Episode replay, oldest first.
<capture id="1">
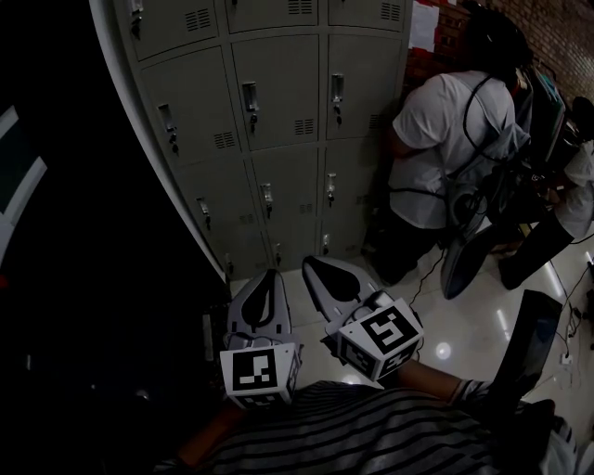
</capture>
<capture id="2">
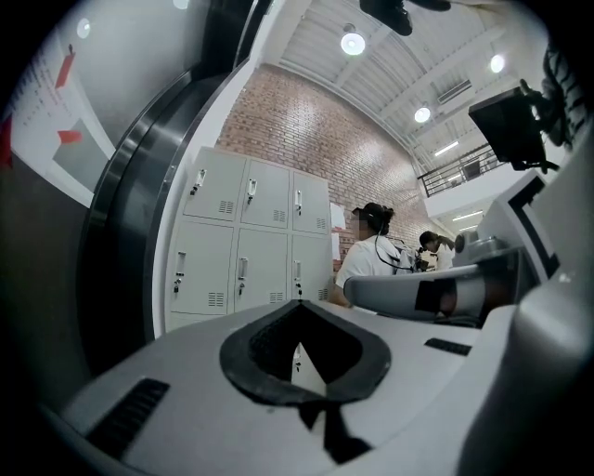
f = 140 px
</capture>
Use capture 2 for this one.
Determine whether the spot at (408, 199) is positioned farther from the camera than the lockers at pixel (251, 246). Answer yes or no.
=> Yes
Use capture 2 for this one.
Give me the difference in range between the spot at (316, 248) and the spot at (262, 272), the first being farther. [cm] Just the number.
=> 17.0
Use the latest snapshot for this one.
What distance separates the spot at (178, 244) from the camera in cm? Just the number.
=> 51.5
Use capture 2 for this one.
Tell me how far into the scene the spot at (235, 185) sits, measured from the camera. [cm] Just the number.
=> 69.3
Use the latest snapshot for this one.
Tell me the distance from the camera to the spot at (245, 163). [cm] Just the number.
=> 74.0
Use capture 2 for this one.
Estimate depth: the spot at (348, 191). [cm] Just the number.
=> 175.7
